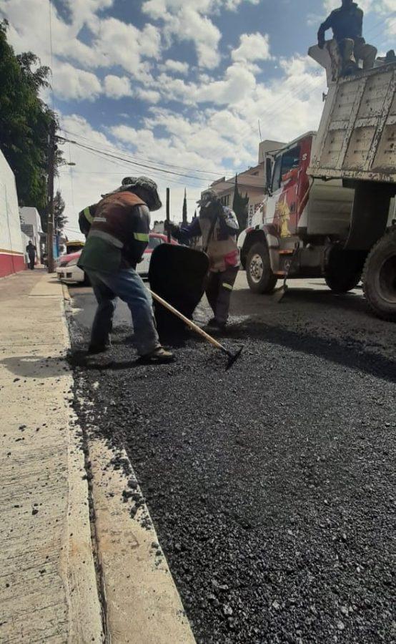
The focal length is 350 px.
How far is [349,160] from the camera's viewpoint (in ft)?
15.6

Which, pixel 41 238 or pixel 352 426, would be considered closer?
pixel 352 426

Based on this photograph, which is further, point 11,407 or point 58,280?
point 58,280

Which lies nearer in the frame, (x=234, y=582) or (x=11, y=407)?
(x=234, y=582)

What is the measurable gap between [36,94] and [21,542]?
31.3 metres

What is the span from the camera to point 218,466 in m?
1.57

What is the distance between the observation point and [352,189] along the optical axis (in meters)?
5.68

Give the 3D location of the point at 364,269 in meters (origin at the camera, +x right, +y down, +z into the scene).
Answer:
(2.26, -0.71, 4.73)

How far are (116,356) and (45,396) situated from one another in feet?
3.37

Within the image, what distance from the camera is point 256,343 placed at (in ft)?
11.9

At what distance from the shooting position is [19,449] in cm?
164

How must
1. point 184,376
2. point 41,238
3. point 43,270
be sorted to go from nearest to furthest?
point 184,376 → point 43,270 → point 41,238

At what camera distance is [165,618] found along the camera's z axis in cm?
94

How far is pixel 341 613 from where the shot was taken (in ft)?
3.16

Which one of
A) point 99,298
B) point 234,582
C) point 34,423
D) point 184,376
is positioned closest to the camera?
point 234,582

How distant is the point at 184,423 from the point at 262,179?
45835mm

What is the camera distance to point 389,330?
4.09 meters

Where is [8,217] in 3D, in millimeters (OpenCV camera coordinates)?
(-7184, -3952, 13219)

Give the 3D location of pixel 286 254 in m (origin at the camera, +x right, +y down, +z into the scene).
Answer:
(1.57, -1.19, 6.14)

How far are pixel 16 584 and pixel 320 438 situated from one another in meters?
1.42

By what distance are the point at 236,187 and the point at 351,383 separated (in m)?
36.4

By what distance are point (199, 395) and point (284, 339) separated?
1787mm

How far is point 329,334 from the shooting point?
400cm
